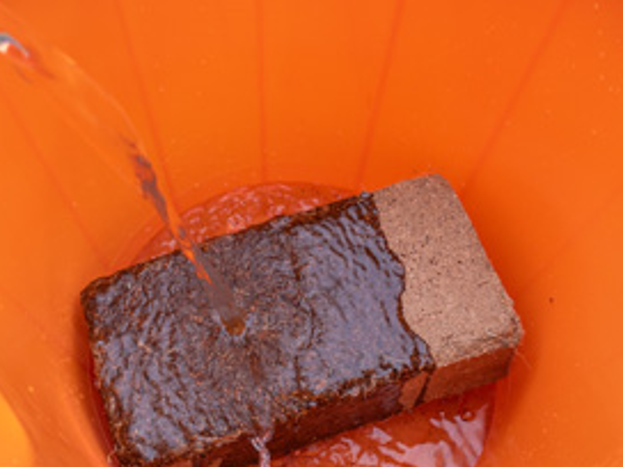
How far into the scene is the coconut coir brick @ (301,333), counting from the camera in cm? Answer: Approximately 60.1 centimeters
From this vantage point, how far off is the surface at (527,14) in cm? Answer: Approximately 57.3 centimeters
Estimate depth: the surface at (596,285). (in cm) Answer: Approximately 57.2 centimeters
From the camera's viewpoint, is the surface at (482,108) closer in than the surface at (617,24)? (Y/N) Answer: N
Roughly how far is the coconut coir brick @ (301,333) from the surface at (617,24) in the actual scene in cm? Answer: Approximately 19.9 centimeters
